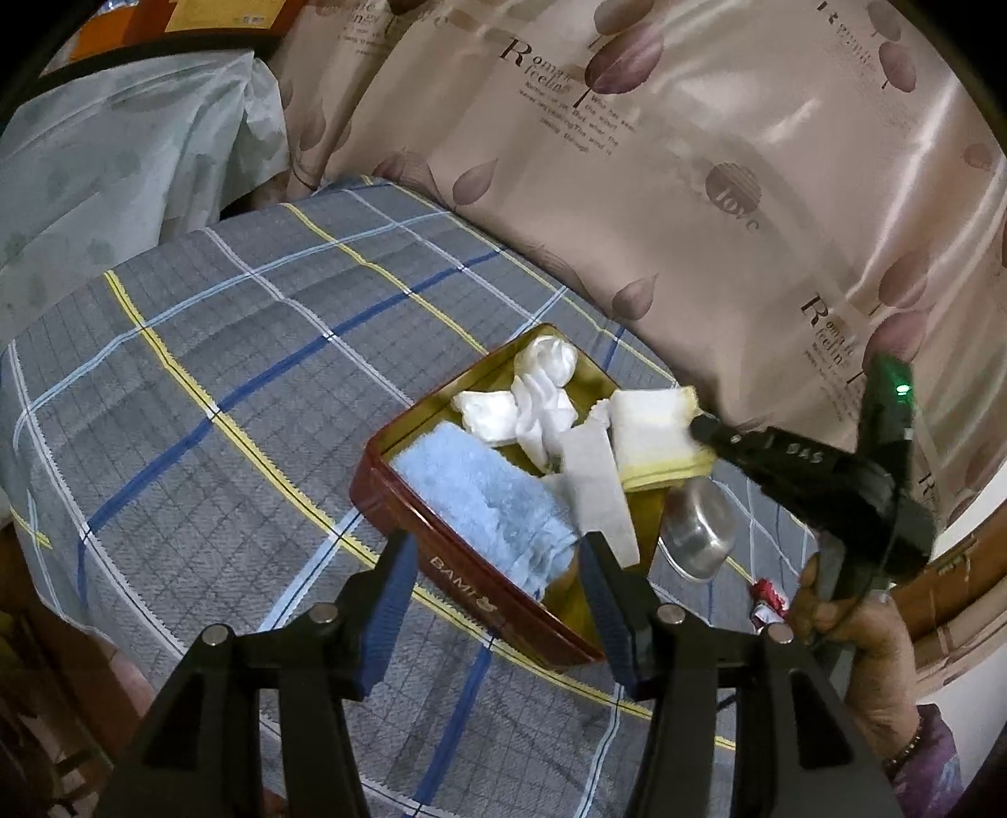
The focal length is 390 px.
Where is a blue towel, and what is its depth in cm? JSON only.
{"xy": [478, 496], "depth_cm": 21.1}
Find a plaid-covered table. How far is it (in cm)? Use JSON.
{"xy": [239, 352], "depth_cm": 21.3}
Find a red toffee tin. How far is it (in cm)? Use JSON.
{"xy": [466, 581], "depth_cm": 18.8}
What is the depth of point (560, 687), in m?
0.197
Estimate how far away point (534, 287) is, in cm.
47.4
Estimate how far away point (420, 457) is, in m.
0.209
